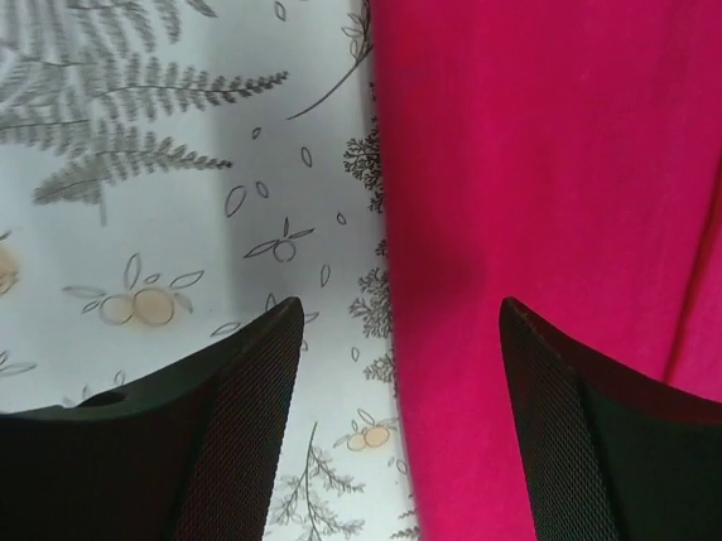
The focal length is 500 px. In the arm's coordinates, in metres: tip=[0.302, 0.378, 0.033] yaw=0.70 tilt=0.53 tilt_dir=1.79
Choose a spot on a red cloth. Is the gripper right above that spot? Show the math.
Red cloth: pixel (593, 98)
Spot straight below the gripper: (391, 292)
Error right in the picture ≈ 0.062 m
Error up in the picture ≈ 0.058 m
Picture right, in the arm's axes = (cos(yaw), sin(yaw)) = (cos(0.70), sin(0.70)) = (0.765, 0.644)
Picture up, in the arm's axes = (-sin(yaw), cos(yaw)) = (-0.644, 0.765)
Move = error right × picture right + error up × picture up = 0.062 × (0.765, 0.644) + 0.058 × (-0.644, 0.765) = (0.010, 0.084) m
New position = tip + move = (0.302, 0.378) + (0.010, 0.084) = (0.312, 0.462) m
Length of the move = √(0.010² + 0.084²) = 0.085 m
Lined up (within 0.02 m)? 0.085 ≥ 0.02, so no
